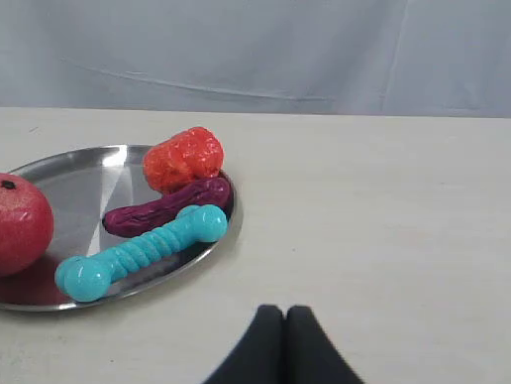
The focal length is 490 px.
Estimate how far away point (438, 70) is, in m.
0.886
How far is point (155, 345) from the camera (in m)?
0.345
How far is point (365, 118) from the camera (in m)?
0.663
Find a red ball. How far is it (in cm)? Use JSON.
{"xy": [2, 222], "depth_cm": 36.5}
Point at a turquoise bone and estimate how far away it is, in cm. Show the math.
Position in the image: (141, 253)
Edges: (60, 288), (226, 217)
Size in pixels = sqrt((226 - 60)^2 + (288 - 217)^2) = 181 px
Physical size ≈ 13.8 cm
Depth = focal length * physical size / size in pixels = 490 * 13.8 / 181 = 37.4 cm
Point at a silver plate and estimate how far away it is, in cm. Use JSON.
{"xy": [87, 164], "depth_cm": 54.9}
